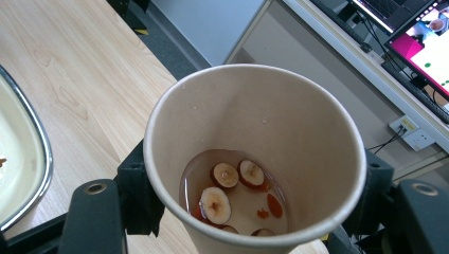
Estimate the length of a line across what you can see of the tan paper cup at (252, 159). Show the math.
Real span ≈ 6.6 cm
Edge pixels: (145, 159), (364, 159)
Span in pixels = 364 − 145 = 219 px
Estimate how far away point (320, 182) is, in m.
0.090
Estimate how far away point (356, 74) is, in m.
1.179
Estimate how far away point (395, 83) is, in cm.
118.2
